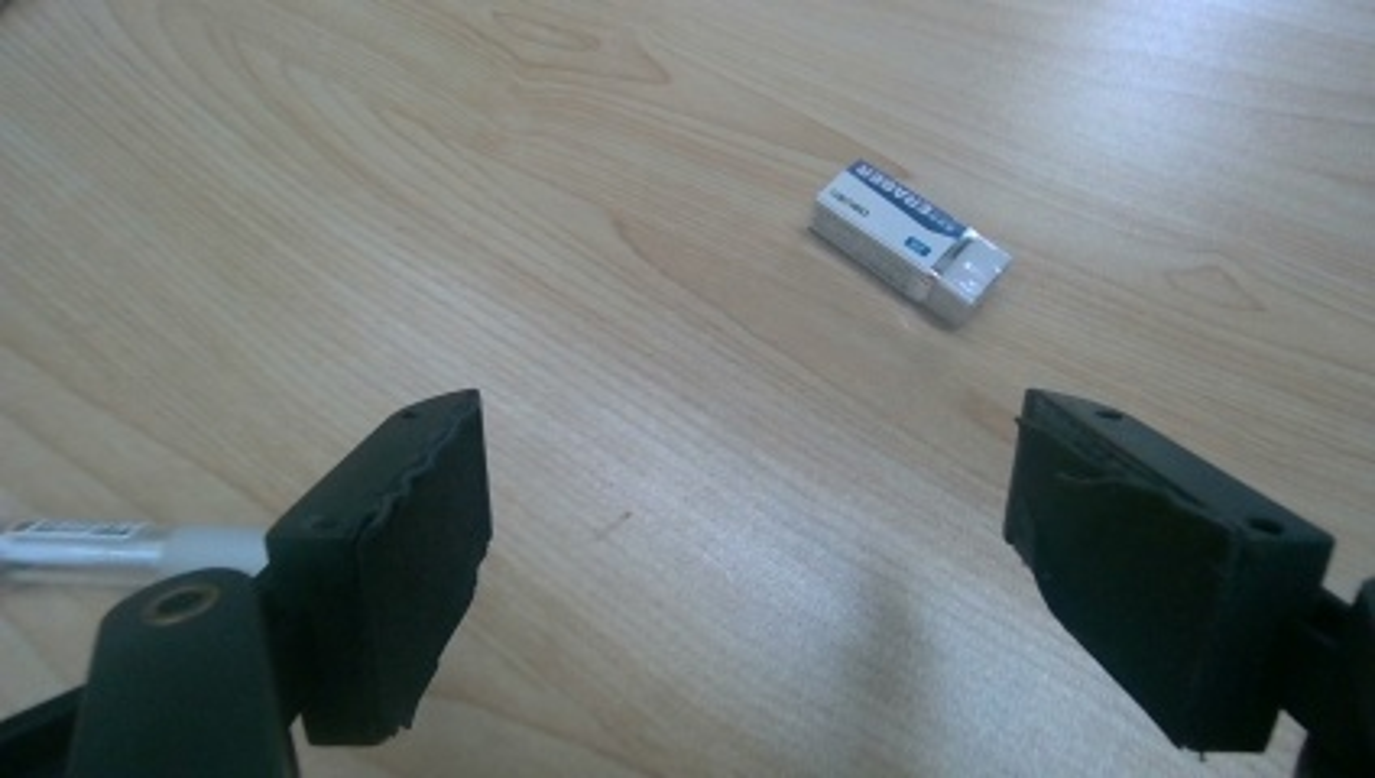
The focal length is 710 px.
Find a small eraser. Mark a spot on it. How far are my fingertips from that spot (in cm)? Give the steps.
Where the fingertips would meet: at (742, 429), depth ≈ 11.2 cm
Small eraser: at (877, 218), depth ≈ 15.9 cm
Ahead = object depth - fingertip depth = 15.9 - 11.2 = 4.7 cm
Right of the fingertips ≈ 3.4 cm
Down from the fingertips ≈ -4.5 cm
Straight-line distance = √(ahead² + right² + down²) = √(4.7² + 3.4² + (-4.5)²) = 7.3 cm
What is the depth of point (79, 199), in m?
0.18
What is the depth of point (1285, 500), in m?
0.14
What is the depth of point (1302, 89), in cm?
19.0
